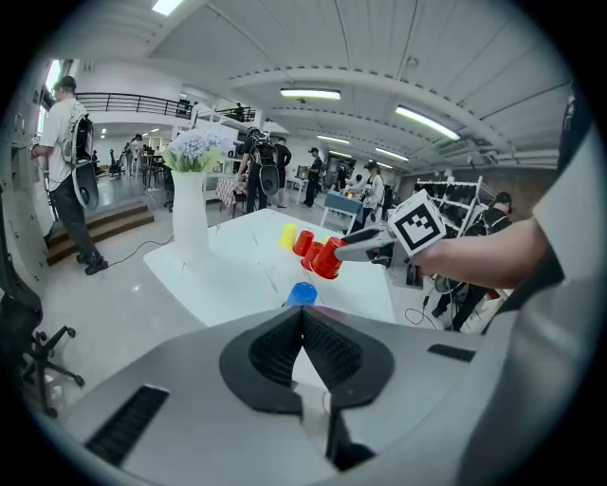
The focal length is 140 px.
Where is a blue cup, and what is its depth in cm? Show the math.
Location: (301, 293)
Edge pixels: (289, 293), (317, 293)
Size in pixels = 317 - 289 = 28 px
Real size ~ 5.1 cm
Depth = focal length * real size / size in pixels = 140 * 5.1 / 28 = 25.5 cm
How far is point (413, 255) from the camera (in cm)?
18.9
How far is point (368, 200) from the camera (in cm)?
247.0
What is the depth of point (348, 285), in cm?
41.7
